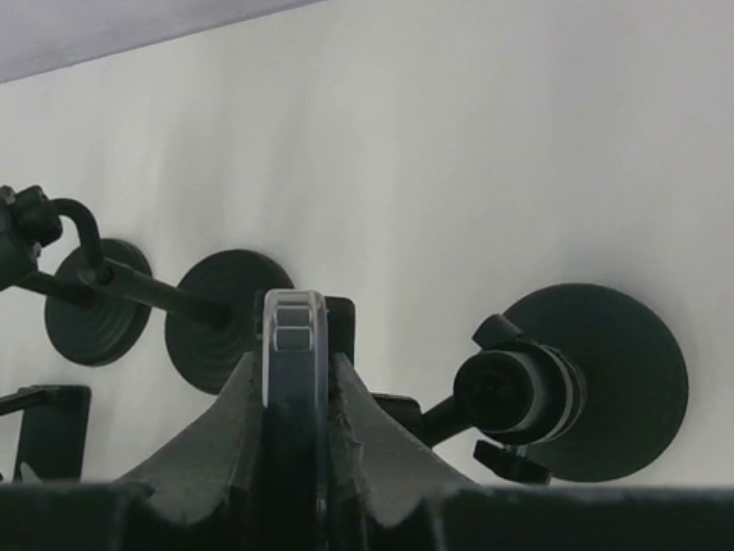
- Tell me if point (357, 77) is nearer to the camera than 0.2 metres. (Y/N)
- N.
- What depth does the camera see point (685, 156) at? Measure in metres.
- Roughly 0.413 metres from the viewpoint.
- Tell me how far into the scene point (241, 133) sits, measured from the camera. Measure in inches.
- Roughly 21.6 inches.
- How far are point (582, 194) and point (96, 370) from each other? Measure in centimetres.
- I get 40.2 centimetres.
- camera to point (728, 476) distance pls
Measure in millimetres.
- Point (728, 476) sits about 360 millimetres away.
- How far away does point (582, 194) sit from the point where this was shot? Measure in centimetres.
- It's 42.9 centimetres away.
